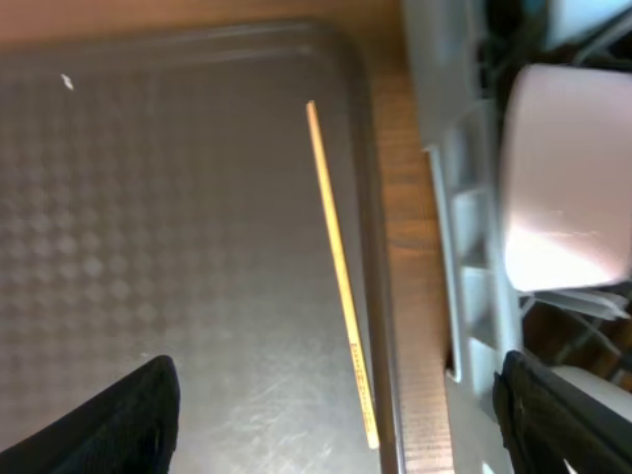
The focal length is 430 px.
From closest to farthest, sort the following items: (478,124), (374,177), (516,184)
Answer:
(516,184)
(478,124)
(374,177)

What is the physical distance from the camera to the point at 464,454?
0.269m

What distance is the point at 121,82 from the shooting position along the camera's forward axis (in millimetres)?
305

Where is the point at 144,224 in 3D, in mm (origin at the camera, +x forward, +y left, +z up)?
(304, 120, 9)

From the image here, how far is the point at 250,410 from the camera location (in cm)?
29.9

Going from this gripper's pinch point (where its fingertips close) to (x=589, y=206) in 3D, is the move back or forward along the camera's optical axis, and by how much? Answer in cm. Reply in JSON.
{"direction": "forward", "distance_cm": 8.3}

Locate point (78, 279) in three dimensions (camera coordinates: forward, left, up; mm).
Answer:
(306, 167, -30)

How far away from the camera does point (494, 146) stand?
7.67 inches

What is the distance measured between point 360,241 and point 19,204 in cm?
24.3

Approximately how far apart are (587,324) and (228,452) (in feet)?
0.846

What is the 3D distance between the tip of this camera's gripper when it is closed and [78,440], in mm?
50

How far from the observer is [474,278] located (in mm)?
230

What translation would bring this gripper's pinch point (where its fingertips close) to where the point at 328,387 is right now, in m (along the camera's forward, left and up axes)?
(0.200, -0.006, -0.070)

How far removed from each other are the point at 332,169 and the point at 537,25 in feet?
0.476

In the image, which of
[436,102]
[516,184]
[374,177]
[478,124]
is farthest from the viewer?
[374,177]

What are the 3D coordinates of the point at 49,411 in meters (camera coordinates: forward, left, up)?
(0.307, 0.188, -0.123)

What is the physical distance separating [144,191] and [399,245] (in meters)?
0.183

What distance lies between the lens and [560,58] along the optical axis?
0.903 ft

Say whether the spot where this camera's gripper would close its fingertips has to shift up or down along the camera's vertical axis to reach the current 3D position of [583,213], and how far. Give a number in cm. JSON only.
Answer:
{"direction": "up", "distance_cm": 4.4}

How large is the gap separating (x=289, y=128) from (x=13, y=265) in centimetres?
21.8

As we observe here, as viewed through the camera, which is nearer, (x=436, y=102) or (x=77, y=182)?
(x=436, y=102)

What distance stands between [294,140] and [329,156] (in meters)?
0.027

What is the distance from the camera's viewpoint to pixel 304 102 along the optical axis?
0.297 metres

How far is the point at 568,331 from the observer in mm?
278

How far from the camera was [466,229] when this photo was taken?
0.233m

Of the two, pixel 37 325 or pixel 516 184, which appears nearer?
pixel 516 184

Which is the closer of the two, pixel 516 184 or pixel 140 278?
pixel 516 184
